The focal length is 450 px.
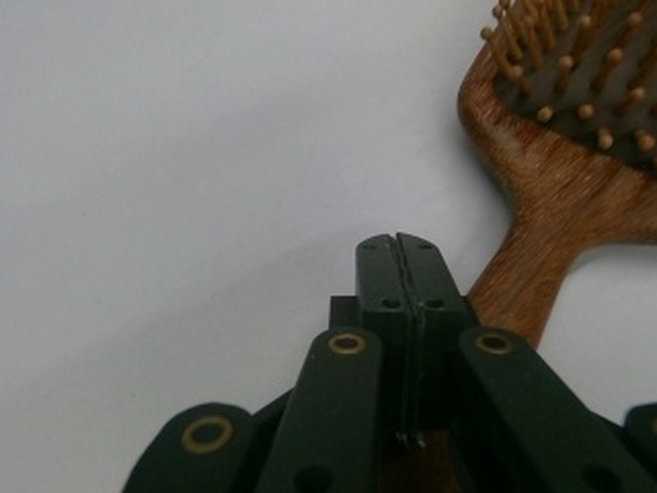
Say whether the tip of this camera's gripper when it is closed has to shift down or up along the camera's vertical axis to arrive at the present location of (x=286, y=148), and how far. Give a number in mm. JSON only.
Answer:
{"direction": "up", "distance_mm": 39}

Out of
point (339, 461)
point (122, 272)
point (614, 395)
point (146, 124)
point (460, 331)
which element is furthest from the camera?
point (146, 124)

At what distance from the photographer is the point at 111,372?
0.391 feet

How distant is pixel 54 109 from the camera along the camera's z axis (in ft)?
0.512

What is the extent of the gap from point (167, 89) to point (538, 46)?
119mm

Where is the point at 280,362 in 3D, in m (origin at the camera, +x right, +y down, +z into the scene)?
(-0.013, 0.030, 0.117)

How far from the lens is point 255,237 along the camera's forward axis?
0.132 m

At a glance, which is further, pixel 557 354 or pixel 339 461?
pixel 557 354

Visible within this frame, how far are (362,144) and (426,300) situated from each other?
7.7 centimetres

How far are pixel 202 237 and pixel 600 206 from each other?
104mm

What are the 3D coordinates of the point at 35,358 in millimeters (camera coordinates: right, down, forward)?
(-78, 30, 122)

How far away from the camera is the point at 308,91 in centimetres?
15.2

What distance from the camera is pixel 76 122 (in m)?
0.153

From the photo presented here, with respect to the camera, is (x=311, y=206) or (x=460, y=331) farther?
(x=311, y=206)

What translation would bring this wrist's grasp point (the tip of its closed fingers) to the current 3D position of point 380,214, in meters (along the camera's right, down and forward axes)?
(0.001, -0.017, 0.019)

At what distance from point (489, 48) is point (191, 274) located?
0.101m

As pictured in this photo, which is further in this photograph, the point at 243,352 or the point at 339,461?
the point at 243,352

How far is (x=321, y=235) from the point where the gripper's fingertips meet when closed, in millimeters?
26

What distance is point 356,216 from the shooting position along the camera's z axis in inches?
5.20

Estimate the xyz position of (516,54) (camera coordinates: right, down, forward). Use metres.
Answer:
(0.044, -0.045, 0.102)

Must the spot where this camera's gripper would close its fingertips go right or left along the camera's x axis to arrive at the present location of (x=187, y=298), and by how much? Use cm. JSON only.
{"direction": "left", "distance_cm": 5.4}

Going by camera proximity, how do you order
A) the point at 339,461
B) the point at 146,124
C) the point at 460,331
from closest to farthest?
the point at 339,461
the point at 460,331
the point at 146,124

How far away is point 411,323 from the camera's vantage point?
0.076 meters

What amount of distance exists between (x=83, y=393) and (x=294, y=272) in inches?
2.48

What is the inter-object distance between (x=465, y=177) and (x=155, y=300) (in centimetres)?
9.7

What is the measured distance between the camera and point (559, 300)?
0.118 m

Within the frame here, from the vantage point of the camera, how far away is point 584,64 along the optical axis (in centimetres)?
9.9
